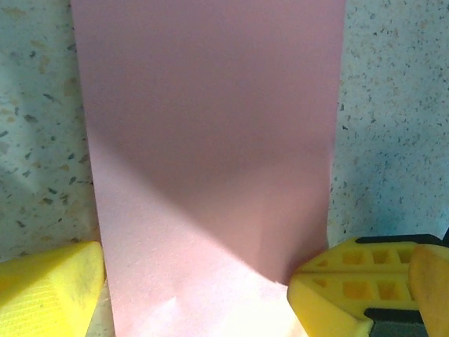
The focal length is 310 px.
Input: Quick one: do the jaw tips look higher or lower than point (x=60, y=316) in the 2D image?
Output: The jaw tips are higher in the 2D image.
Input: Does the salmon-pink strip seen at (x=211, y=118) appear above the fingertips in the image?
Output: Yes.
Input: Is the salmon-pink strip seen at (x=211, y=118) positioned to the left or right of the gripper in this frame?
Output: Left, I think.
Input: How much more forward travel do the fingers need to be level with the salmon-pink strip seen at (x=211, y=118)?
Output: About 3.6 cm along the axis.
